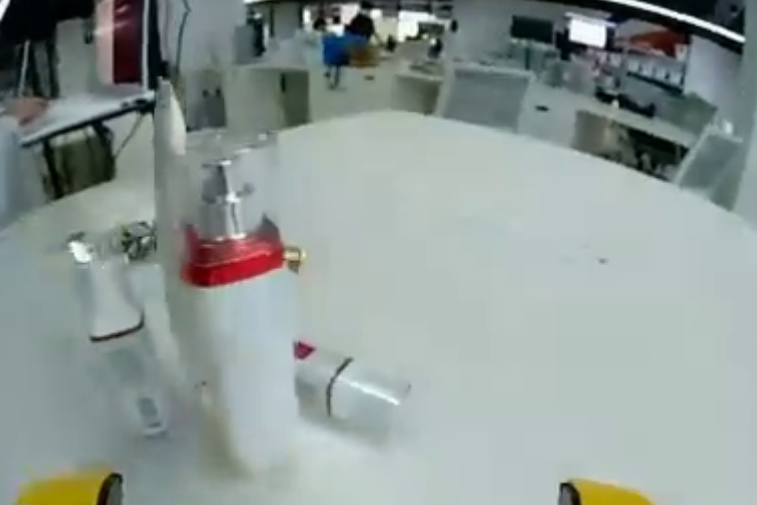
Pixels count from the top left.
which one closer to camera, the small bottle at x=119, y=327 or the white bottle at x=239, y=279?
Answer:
the white bottle
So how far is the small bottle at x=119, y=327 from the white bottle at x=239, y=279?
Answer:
approx. 3.0 in
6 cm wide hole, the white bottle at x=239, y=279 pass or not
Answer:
yes
